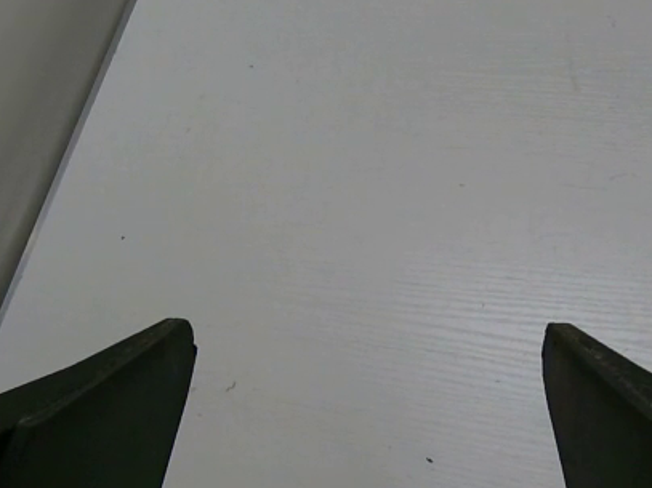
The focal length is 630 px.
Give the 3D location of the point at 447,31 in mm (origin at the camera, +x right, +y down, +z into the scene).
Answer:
(92, -161, 474)

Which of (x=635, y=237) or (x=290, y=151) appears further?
(x=290, y=151)

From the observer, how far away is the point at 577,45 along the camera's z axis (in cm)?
44.1

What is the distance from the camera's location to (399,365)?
1.229ft

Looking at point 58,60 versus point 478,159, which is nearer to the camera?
point 478,159

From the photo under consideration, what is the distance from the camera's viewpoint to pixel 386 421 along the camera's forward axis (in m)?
0.362

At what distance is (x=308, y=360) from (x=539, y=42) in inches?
11.10

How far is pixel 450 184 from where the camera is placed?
41.8cm

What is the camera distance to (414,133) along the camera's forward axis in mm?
442

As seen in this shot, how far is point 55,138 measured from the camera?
56.4cm

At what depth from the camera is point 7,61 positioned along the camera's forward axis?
51.3 cm

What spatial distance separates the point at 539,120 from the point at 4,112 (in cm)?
40.5

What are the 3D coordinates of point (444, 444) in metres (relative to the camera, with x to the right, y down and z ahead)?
(0.067, 0.114, 0.349)

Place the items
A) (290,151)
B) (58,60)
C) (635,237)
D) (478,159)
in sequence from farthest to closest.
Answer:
(58,60) → (290,151) → (478,159) → (635,237)

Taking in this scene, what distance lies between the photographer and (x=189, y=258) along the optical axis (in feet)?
1.451

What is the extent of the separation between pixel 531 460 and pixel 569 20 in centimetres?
31.6

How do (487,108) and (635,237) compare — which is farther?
(487,108)

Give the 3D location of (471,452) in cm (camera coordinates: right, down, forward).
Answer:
(8.2, 11.7, 34.3)

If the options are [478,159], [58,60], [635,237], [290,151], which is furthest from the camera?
[58,60]

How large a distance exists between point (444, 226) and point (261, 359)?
14.4 centimetres

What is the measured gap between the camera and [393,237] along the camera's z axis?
411 millimetres

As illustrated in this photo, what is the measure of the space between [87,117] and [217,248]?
0.177 metres

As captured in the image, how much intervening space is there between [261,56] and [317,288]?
206mm
